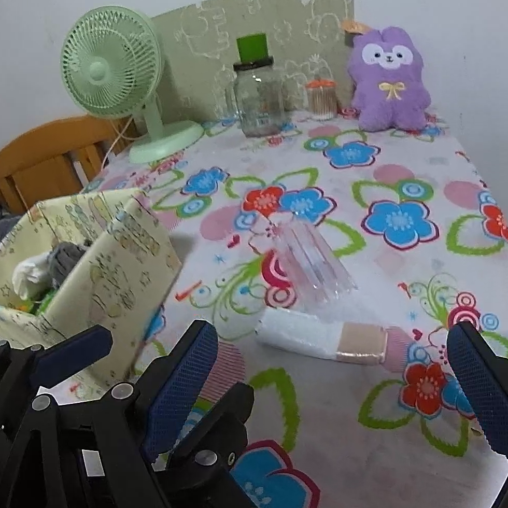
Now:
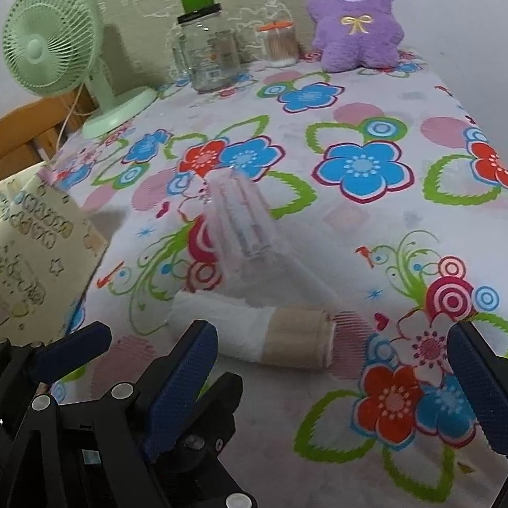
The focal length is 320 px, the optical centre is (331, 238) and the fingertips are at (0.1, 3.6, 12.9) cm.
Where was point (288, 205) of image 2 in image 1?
[344, 248]
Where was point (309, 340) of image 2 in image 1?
[370, 345]
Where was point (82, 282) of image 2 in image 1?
[161, 295]
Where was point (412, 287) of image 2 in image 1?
[438, 312]
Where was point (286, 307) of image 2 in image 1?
[351, 322]
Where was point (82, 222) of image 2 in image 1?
[166, 244]
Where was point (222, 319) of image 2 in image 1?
[305, 328]
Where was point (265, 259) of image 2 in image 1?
[333, 288]
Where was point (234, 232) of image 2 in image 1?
[310, 266]
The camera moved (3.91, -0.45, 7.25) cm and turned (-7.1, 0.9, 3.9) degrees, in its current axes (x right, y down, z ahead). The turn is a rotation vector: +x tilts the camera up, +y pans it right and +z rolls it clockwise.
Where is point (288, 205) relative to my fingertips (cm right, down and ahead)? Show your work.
Same point in image 1: (344, 248)
Lens distortion: small
Corrected for the turn = (344, 248) rotated by (7.1, -0.9, -3.9) degrees = (338, 208)
Disparity in x = 338 − 288 = 50 px
Pixels from centre = 338 − 331 = 7 px
Depth = (focal length × move right − pixels from centre × move ahead) ÷ disparity = (320 × 3.91 − 7 × 7.25) ÷ 50 = (1251.2 − 50.75) ÷ 50 = 1200.45 ÷ 50 = 24.0 cm
Right of the camera = (x − centre x) × depth ÷ focal length = (288 − 331) × 24.0 ÷ 320 = -3.2 cm
Down from the camera = (y − centre y) × depth ÷ focal length = (205 − 238) × 24.0 ÷ 320 = -2.5 cm
Offset = (right, down, depth) − fingertips = (-3.2, -2.5, 24.0) − (0.1, 3.6, 12.9) = (-3.3, -6.1, 11.1) cm
Would the fingertips close on that exact spot? no
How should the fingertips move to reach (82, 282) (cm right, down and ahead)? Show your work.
Same point in image 1: (161, 295)
Lens distortion: too large to triangulate
Estimated depth ≈ 19.8 cm
Right of the camera ≈ -20.0 cm
Down from the camera ≈ 3.6 cm
Offset = (right, down, depth) − fingertips = (-20.0, 3.6, 19.8) − (0.1, 3.6, 12.9) = (-20.1, 0.0, 6.9) cm
Would the fingertips close on that exact spot? no
